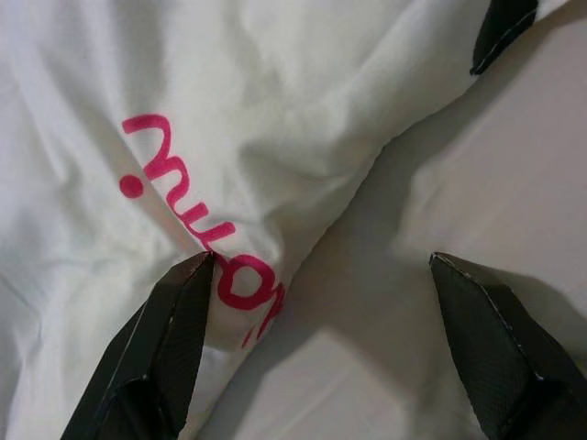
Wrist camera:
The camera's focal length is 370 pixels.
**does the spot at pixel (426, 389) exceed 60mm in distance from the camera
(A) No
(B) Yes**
B

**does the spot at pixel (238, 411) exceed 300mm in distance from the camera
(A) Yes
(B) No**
B

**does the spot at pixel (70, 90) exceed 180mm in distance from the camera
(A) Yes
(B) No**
B

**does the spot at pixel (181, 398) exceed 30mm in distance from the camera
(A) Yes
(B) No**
A

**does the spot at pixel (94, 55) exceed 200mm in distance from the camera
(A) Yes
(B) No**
B

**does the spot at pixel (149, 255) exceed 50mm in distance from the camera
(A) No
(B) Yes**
B

